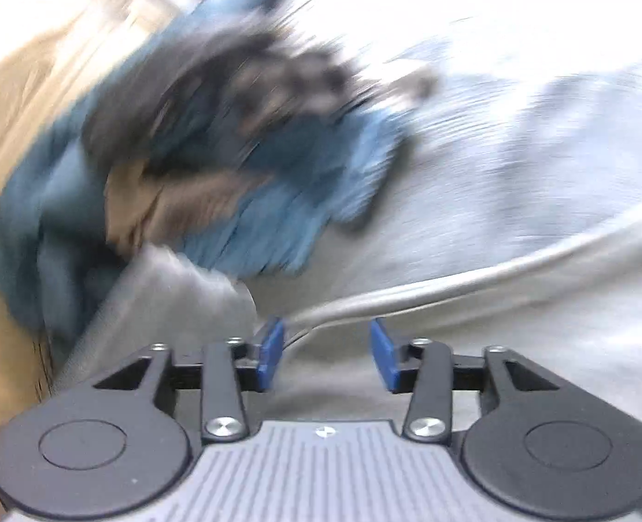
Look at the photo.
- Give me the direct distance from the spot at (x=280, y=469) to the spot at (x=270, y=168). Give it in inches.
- 14.2 inches.
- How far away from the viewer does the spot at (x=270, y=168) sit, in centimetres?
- 37.9 centimetres.
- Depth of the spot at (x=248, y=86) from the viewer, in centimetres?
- 36.7 centimetres.
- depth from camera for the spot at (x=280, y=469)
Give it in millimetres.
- 52 millimetres.
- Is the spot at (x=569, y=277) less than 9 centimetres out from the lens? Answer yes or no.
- No.
